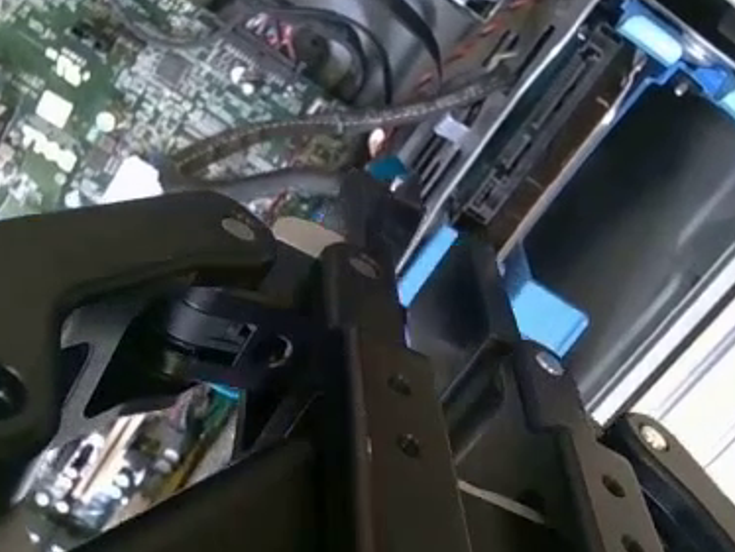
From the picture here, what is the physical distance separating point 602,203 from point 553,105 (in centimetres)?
10.8

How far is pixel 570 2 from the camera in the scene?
0.696 ft

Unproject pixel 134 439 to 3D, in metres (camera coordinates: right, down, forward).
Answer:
(-0.119, 0.084, 0.401)

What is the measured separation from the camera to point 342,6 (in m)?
0.333

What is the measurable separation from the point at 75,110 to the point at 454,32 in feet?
0.564

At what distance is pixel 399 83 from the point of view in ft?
1.111

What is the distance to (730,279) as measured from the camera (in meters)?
0.202

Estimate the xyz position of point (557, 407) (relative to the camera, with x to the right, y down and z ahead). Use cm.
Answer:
(2.8, 1.9, 11.4)

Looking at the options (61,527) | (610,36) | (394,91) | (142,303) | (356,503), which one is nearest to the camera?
(356,503)

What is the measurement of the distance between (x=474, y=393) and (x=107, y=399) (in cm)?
5.6

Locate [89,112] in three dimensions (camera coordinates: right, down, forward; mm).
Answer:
(-125, -73, 351)

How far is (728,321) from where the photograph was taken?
0.371 m

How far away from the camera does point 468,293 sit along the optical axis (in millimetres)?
147

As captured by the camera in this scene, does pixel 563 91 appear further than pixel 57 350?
Yes

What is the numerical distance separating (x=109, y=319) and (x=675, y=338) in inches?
6.42

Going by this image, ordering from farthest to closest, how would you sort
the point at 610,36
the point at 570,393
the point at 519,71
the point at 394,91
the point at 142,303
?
the point at 394,91 → the point at 519,71 → the point at 610,36 → the point at 570,393 → the point at 142,303

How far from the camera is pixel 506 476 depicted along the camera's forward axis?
105 millimetres

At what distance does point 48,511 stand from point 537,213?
337mm

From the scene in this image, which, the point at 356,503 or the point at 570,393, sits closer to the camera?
the point at 356,503

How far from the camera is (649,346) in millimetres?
214

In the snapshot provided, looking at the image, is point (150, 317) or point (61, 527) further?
point (61, 527)

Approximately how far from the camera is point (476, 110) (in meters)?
0.253

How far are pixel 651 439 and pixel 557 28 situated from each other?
0.136m
